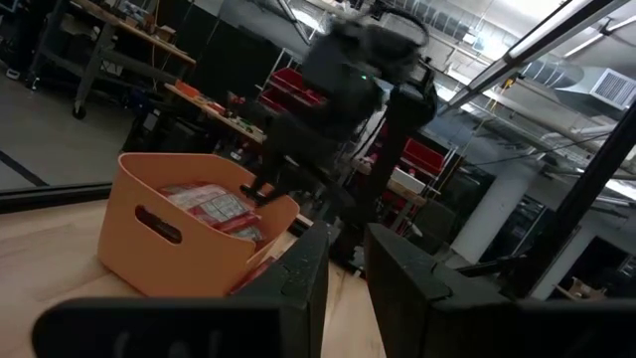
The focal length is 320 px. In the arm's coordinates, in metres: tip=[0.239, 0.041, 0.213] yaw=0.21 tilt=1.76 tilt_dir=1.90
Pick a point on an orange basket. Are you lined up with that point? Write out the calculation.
Orange basket: pixel (175, 258)
Where the gripper would land if lowered straight down: below the picture
Error right in the picture ~ -0.091 m
Error up in the picture ~ 0.217 m
Picture right, in the arm's axes = (cos(yaw), sin(yaw)) = (cos(0.21), sin(0.21)) = (0.978, 0.208)
Picture up, in the arm's axes = (-sin(yaw), cos(yaw)) = (-0.208, 0.978)
Move = error right * picture right + error up * picture up = -0.091 * (0.978, 0.208) + 0.217 * (-0.208, 0.978) = (-0.134, 0.193) m
New position = tip + move = (0.239, 0.041) + (-0.134, 0.193) = (0.105, 0.234) m
Distance to move = sqrt((-0.134)**2 + 0.193**2) = 0.235 m
Lined up (within 0.02 m)? 0.235 >= 0.02, so no
